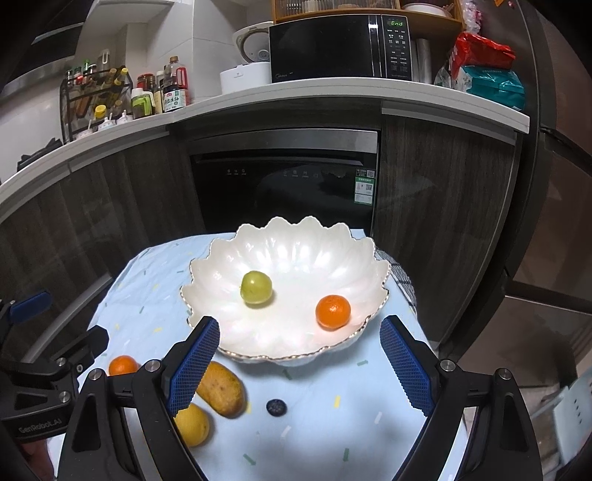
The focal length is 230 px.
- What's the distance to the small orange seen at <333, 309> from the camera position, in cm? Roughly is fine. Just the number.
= 27
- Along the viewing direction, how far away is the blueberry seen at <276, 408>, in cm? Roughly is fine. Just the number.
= 20
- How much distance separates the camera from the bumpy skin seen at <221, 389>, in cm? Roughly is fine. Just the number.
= 20
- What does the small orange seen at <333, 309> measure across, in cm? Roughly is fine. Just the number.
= 4
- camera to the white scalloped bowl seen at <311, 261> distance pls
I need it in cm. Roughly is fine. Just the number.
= 40
